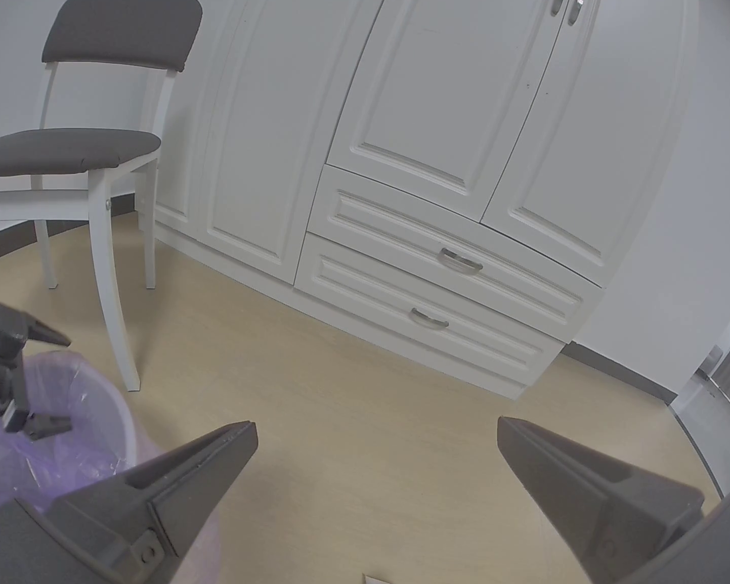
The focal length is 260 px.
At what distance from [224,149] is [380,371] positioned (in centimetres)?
78.0

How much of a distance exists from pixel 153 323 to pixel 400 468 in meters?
0.683

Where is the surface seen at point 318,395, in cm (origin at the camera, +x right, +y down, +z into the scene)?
(-10.8, 23.7, 57.6)

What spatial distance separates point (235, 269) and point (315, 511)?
0.734 m

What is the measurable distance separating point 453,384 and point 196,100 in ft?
3.864

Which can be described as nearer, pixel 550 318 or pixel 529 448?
pixel 529 448

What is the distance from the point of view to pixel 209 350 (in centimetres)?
56.9

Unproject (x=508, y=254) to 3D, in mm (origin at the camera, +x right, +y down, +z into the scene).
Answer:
(345, -90, 576)

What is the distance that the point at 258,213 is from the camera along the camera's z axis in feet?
2.326

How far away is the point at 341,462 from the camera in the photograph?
1.475 ft

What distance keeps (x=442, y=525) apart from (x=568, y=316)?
1.923 ft

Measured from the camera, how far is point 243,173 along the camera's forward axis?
26.38 inches

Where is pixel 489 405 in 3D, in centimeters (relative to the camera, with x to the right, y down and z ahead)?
(37.8, 34.4, 70.9)

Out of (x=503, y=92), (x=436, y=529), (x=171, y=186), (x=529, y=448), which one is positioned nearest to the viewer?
(x=529, y=448)

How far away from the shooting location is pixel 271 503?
13.54 inches

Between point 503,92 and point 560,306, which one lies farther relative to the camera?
point 560,306

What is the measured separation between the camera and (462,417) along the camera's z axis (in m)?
0.641

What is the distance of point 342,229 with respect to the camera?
66.0cm

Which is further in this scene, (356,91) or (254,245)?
(254,245)

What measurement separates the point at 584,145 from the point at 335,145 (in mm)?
586

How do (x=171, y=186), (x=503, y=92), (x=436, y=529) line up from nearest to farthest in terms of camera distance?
(x=436, y=529) < (x=503, y=92) < (x=171, y=186)

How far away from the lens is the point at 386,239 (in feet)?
2.105

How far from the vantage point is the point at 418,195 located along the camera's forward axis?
0.582 m
